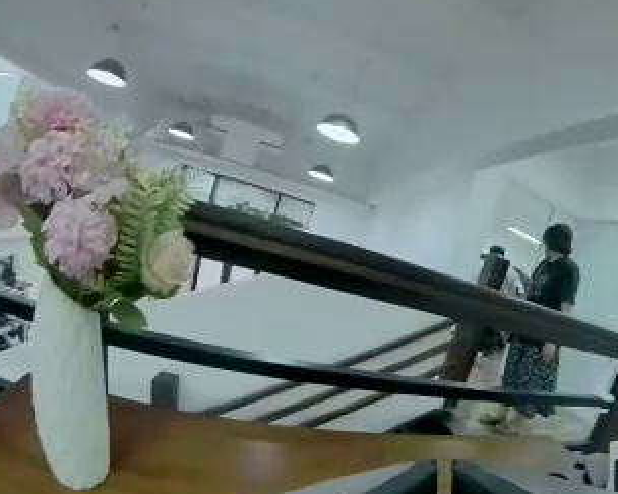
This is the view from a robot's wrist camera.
**Question:** Identify whichever of the surface at (249, 234) and the surface at (295, 169) lies farther from the camera. Use a full sentence.
**Answer:** Of the pair the surface at (249, 234) and the surface at (295, 169), the one farther out is the surface at (295, 169).

**Question:** In this picture, how far from the camera is the surface at (204, 395) in meters? Roughly is fine. Use a full sentence.
**Answer:** From the viewpoint of this photo, the surface at (204, 395) is 1.9 meters away.

**Question:** distance from camera to the surface at (454, 194) in meters? Roughly is fine. Use a full sentence.
**Answer:** From where the picture was taken, the surface at (454, 194) is about 3.2 meters away.

**Question:** Find the depth of the surface at (586, 202). (in meters) Roughly is fine. Use a full sentence.
**Answer:** The depth at the surface at (586, 202) is 2.8 meters.

